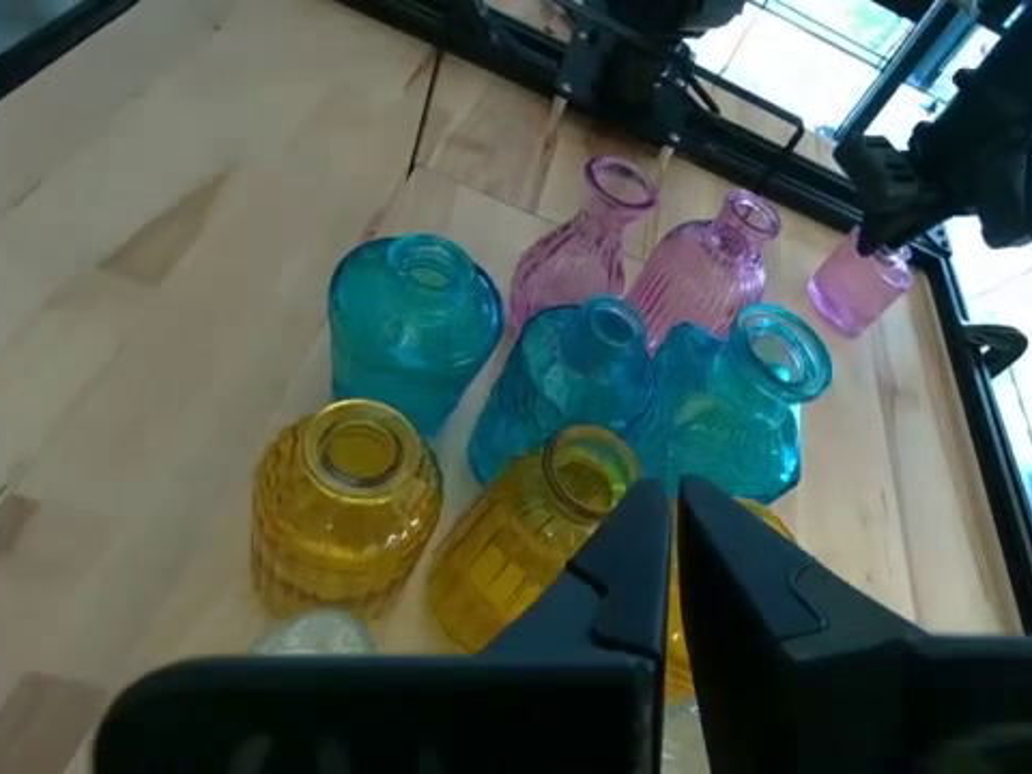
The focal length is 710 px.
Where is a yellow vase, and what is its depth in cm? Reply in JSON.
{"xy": [532, 519], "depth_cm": 23.0}
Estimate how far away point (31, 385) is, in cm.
32.0
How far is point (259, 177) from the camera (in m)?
0.448
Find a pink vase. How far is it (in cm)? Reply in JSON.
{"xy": [570, 269], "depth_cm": 35.8}
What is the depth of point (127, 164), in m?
0.414
